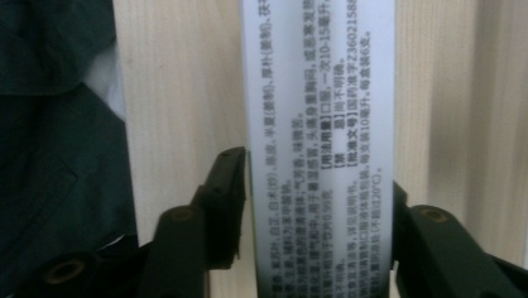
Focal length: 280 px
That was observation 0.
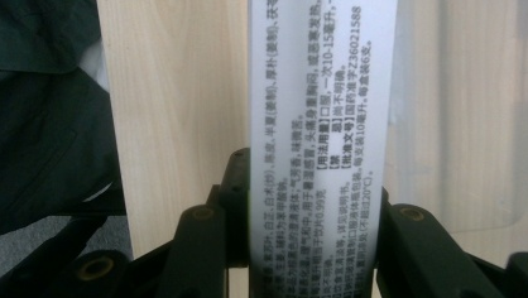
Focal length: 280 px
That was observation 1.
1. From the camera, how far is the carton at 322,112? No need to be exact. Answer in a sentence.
The camera is separated from the carton at 322,112 by 61 mm.
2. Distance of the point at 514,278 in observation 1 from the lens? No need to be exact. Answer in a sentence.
The camera sees the point at 514,278 in observation 1 at a depth of 59 mm.
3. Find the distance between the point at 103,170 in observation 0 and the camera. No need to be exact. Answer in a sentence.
The point at 103,170 in observation 0 sits 222 mm from the camera.
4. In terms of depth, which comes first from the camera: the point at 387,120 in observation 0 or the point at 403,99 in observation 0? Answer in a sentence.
Of the point at 387,120 in observation 0 and the point at 403,99 in observation 0, the camera is closer to the point at 387,120 in observation 0.
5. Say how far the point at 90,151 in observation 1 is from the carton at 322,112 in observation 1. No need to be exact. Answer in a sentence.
The distance of the point at 90,151 in observation 1 from the carton at 322,112 in observation 1 is about 343 mm.
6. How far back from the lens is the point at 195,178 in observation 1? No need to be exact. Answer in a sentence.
Looking through the camera, the point at 195,178 in observation 1 is about 256 mm away.
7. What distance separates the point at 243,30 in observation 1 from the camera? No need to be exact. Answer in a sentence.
The point at 243,30 in observation 1 sits 239 mm from the camera.
